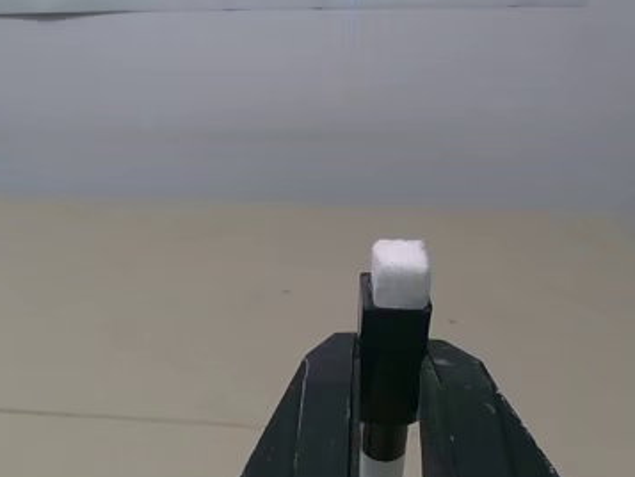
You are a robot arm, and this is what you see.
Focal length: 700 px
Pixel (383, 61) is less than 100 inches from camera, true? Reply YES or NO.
YES
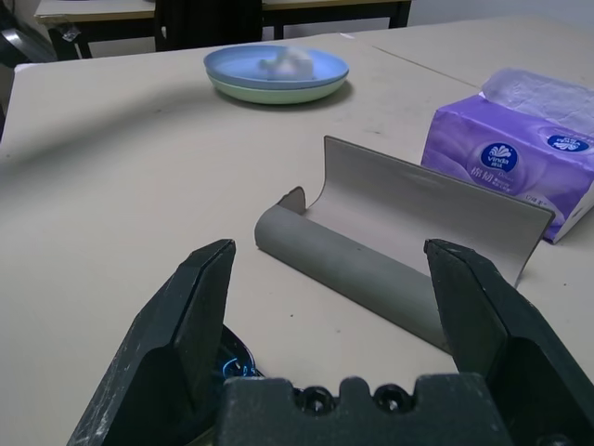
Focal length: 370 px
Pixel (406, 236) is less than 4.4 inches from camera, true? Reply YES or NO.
NO
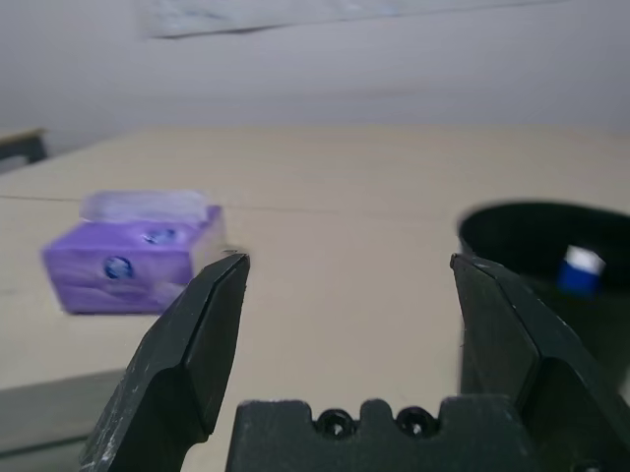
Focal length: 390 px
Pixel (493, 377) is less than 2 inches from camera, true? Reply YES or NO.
NO
